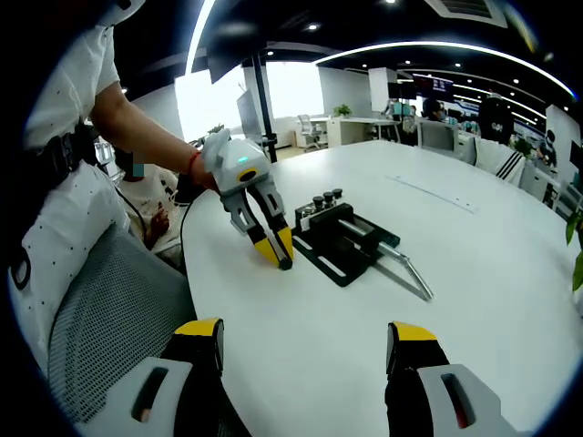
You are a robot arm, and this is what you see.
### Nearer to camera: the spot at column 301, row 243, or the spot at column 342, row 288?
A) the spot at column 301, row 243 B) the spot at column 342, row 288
B) the spot at column 342, row 288

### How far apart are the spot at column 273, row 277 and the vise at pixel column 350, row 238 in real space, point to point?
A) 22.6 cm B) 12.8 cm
B) 12.8 cm

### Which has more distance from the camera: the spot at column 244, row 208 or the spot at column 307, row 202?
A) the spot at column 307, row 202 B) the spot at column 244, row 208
A) the spot at column 307, row 202

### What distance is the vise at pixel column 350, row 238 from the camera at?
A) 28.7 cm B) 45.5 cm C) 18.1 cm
A) 28.7 cm

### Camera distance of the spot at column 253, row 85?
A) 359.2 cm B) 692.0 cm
A) 359.2 cm

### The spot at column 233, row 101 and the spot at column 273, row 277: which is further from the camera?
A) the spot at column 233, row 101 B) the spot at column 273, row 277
A) the spot at column 233, row 101

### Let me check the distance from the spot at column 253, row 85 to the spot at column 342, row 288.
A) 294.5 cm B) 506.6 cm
B) 506.6 cm

